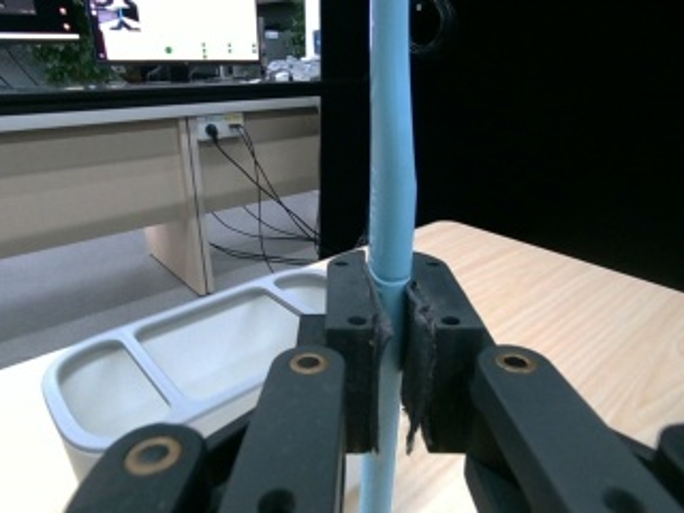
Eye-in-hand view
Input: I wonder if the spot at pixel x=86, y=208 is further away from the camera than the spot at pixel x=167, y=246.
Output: no
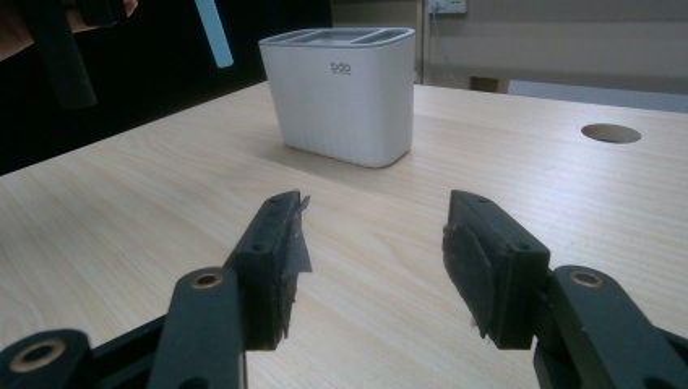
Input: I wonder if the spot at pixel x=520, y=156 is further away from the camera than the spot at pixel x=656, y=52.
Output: no
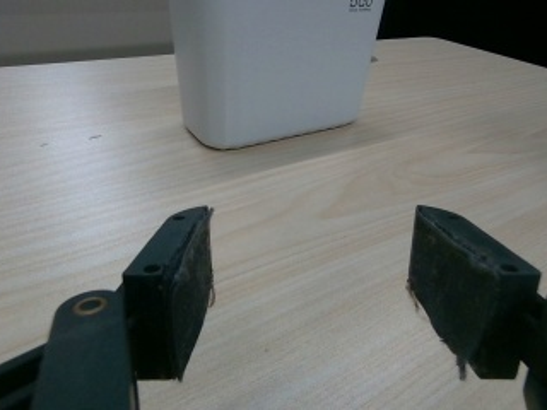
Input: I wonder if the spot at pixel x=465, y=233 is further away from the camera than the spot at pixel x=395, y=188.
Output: no
